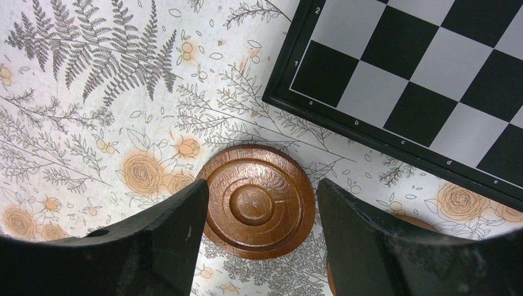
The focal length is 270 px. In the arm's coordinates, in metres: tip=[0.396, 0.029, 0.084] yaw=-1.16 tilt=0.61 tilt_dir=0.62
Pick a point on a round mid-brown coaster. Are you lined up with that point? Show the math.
Round mid-brown coaster: at (262, 206)
Where the gripper would land if lowered straight down: (277, 147)
Offset right in the picture ≈ -0.012 m
Offset up in the picture ≈ -0.054 m
Picture right, in the arm's axes = (cos(yaw), sin(yaw)) = (cos(-1.16), sin(-1.16)) = (0.399, -0.917)
Picture up, in the arm's axes = (-sin(yaw), cos(yaw)) = (0.917, 0.399)
Move = offset right × picture right + offset up × picture up = -0.012 × (0.399, -0.917) + (-0.054) × (0.917, 0.399) = (-0.054, -0.011) m
Target = tip + move = (0.396, 0.029) + (-0.054, -0.011) = (0.342, 0.018) m
Length of the move = √((-0.054)² + (-0.011)²) = 0.055 m
Lined up (within 0.02 m)? 0.055 ≥ 0.02, so no
